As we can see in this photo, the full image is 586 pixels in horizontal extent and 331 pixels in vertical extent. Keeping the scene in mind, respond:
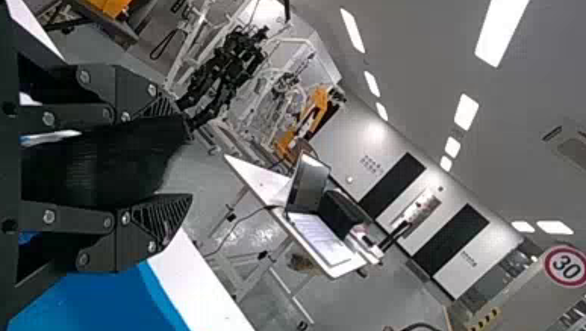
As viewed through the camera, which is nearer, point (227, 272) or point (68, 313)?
point (68, 313)

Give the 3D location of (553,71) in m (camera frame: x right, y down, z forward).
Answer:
(2.296, -0.828, 2.852)

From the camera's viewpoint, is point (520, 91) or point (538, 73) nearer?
point (538, 73)

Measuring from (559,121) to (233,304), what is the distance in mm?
4128

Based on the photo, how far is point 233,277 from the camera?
1243 mm

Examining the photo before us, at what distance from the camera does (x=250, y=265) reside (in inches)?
91.09

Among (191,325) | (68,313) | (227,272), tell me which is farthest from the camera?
(227,272)

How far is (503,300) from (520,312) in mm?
333

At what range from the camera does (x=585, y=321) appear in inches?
306.18

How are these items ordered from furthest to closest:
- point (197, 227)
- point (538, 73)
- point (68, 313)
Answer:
point (538, 73), point (197, 227), point (68, 313)

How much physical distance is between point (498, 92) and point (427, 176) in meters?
5.061

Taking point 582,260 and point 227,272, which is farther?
point 582,260

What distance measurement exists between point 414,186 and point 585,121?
5.717 metres

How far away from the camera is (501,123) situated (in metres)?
4.335

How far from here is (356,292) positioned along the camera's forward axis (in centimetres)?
371.5

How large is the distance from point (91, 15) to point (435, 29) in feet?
11.769

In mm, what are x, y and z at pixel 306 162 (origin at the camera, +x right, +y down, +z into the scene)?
(51, -11, 1227)

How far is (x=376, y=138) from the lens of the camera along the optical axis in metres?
8.682

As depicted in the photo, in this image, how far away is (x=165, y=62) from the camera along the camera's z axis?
15.937 ft

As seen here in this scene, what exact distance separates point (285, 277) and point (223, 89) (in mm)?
2016

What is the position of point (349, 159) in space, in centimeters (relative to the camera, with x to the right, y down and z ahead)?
(150.1, -16.1, 880.1)

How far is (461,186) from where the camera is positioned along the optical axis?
8.496m

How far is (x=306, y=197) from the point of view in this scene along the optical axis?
1.297m
